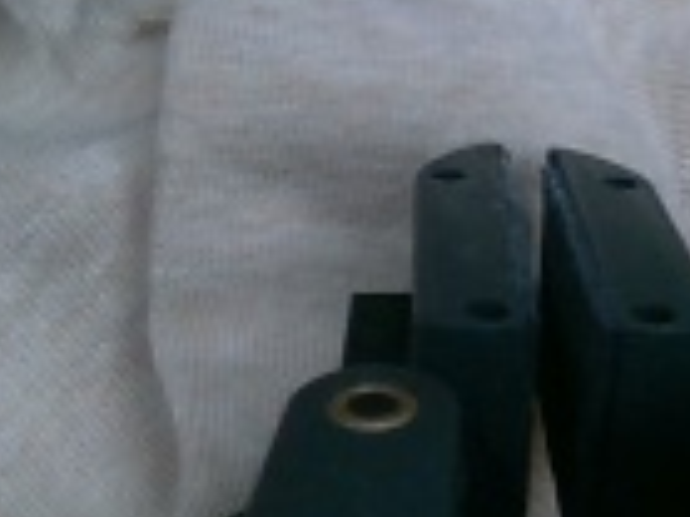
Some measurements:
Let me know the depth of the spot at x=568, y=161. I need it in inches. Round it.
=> 3 in.
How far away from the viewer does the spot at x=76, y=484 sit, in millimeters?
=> 95 mm.
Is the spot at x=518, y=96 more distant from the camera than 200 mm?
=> No.
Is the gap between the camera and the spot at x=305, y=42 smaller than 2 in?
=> No.
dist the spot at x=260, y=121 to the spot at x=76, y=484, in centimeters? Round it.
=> 3 cm.
